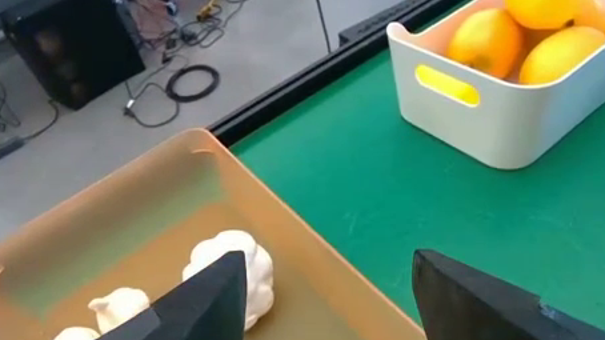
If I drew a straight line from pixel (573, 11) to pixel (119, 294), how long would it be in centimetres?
About 39.1 centimeters.
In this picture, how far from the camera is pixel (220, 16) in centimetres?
The camera is 266.7 centimeters from pixel (220, 16).
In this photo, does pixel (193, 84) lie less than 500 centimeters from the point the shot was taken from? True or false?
true
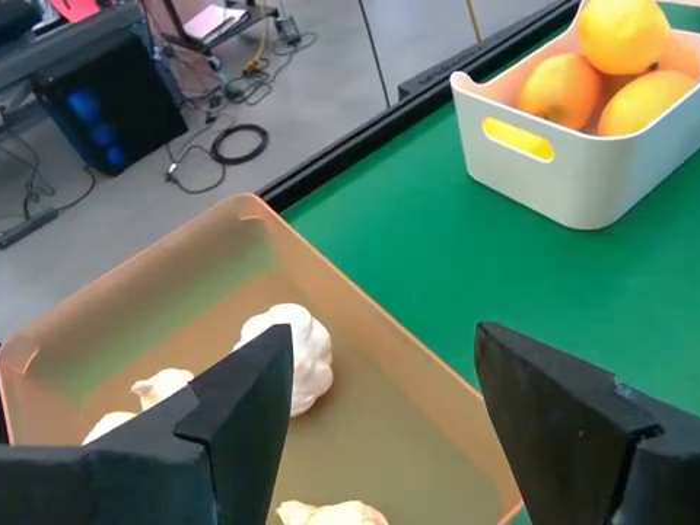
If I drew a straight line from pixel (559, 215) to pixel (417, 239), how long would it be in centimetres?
About 9.9 centimeters.
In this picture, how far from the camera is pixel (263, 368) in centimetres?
The camera is 8.1 centimeters from pixel (263, 368).
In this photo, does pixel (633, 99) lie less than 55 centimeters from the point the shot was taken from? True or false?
true
